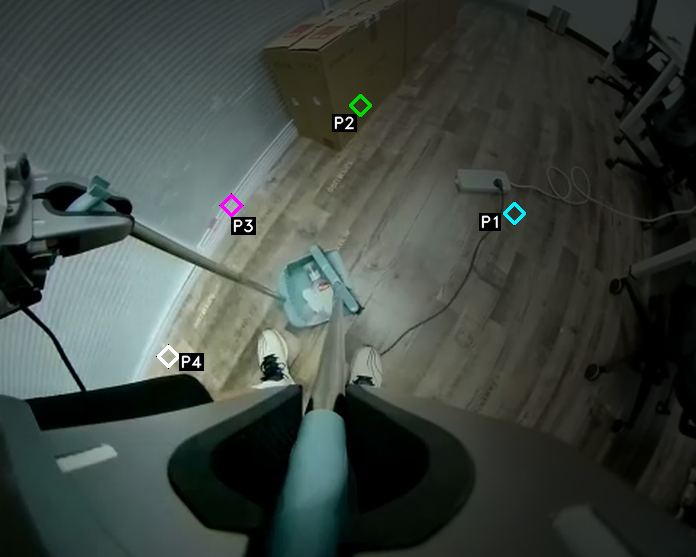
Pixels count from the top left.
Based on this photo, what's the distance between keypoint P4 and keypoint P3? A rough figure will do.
approximately 30 in

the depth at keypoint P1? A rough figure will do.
approximately 30 in

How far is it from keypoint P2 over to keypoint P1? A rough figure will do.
approximately 31 in

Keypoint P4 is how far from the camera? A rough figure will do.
approximately 31 in

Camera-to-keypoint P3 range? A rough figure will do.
approximately 34 in

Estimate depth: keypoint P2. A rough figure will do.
approximately 32 in

